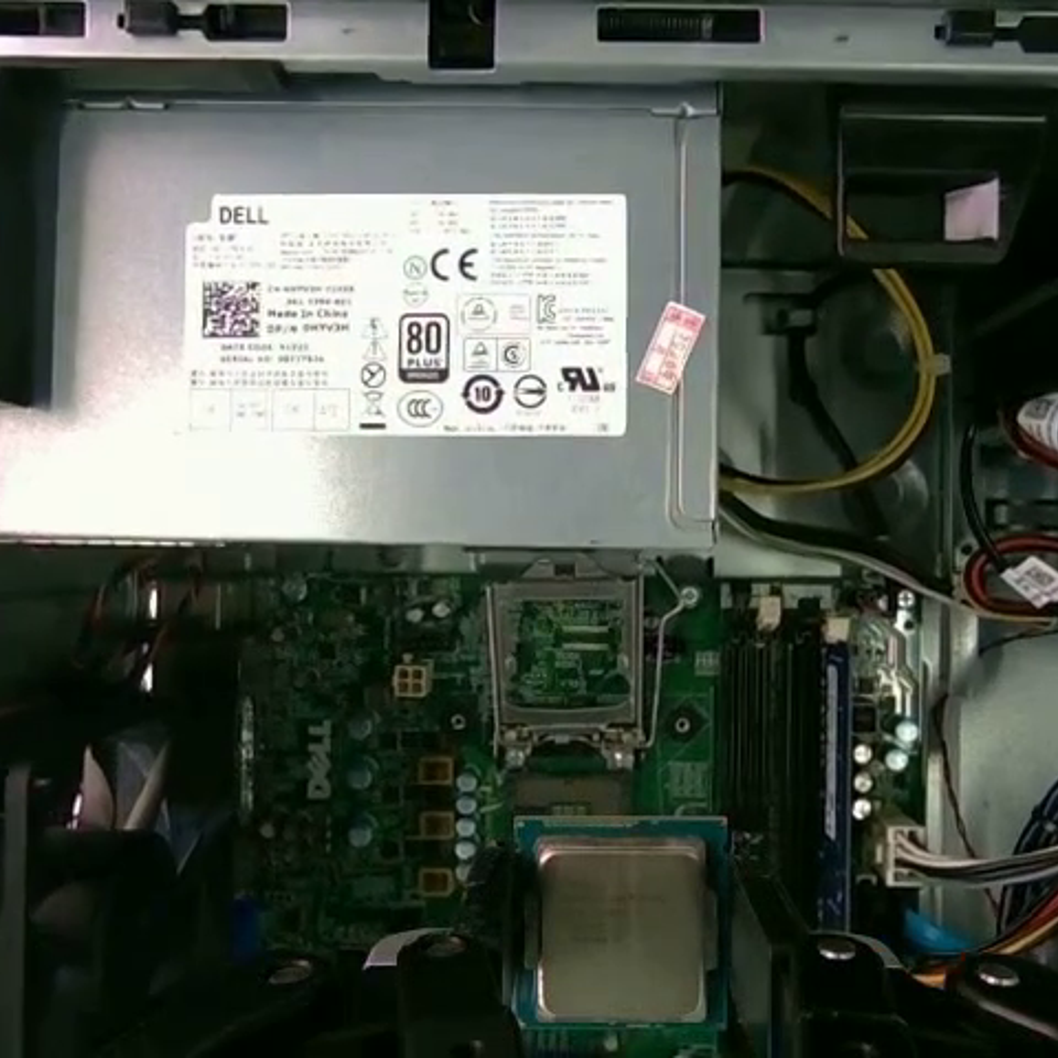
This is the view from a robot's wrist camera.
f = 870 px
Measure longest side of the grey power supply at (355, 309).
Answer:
11.6 centimetres
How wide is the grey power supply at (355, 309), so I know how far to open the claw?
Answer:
7.9 centimetres
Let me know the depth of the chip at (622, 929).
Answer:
15.1 centimetres
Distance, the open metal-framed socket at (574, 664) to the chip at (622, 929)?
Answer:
14.4 centimetres
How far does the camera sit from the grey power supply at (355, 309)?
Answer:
15.3 centimetres
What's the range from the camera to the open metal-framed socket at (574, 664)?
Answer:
29.3 centimetres
